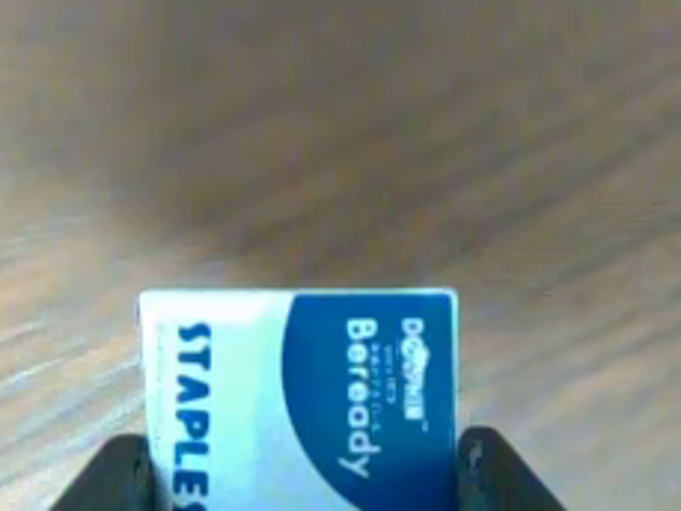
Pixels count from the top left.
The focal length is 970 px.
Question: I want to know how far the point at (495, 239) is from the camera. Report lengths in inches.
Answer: 5.8 inches

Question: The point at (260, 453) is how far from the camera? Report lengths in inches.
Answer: 3.3 inches

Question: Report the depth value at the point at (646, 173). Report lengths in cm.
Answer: 14.6 centimetres

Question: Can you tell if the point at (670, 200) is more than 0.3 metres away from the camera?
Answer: no

